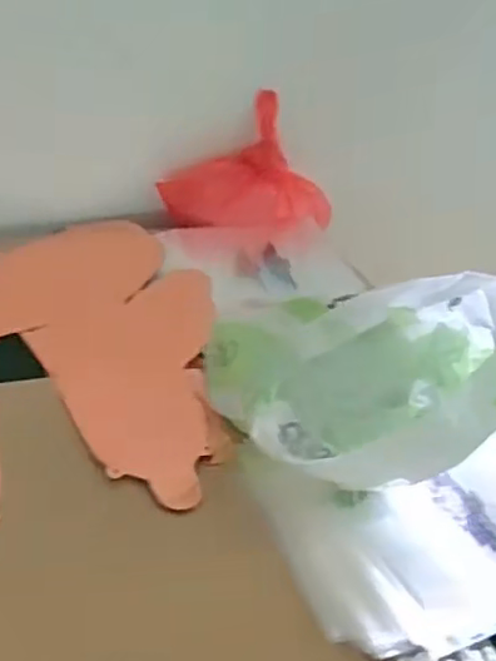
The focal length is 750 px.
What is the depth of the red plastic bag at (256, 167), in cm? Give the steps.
Opposite edges: (157, 193), (324, 193)
Real size ≈ 22.1 cm
Apparent size = 324 − 157 = 167 px
Distance = focal length × real size ÷ apparent size = 750 × 22.1 ÷ 167 = 99.3 cm
